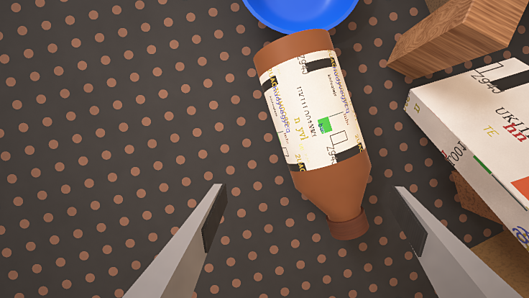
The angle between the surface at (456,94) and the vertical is 48°.
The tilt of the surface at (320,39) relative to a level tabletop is 34°.
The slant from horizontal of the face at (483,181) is 90°.
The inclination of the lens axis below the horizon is 84°.
